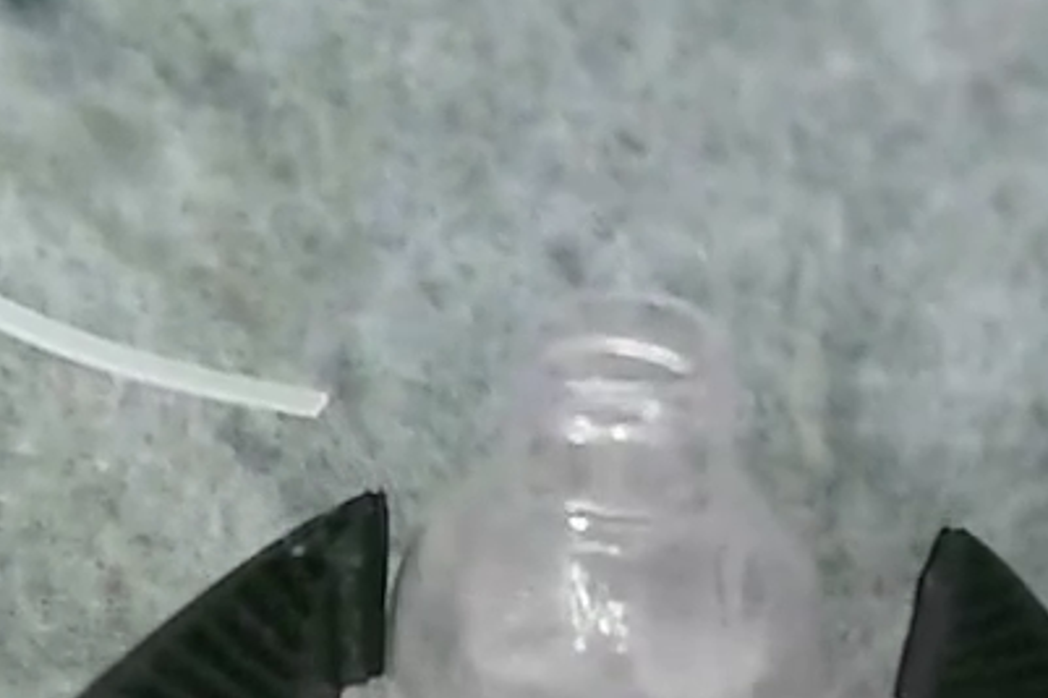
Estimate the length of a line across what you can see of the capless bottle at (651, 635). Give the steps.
True size ~ 4.6 cm
Opposite edges: (393, 635), (821, 635)
Size in the image = 821 - 393 = 428 px
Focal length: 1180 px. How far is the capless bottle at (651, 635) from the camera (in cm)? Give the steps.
Depth = focal length * true size / size in the image = 1180 * 4.6 / 428 = 12.7 cm
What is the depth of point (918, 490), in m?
0.121
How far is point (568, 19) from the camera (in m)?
0.107
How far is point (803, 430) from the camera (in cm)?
12.1
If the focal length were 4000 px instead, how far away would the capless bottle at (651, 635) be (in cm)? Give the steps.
Depth = focal length * true size / size in the image = 4000 * 4.6 / 428 = 43.0 cm
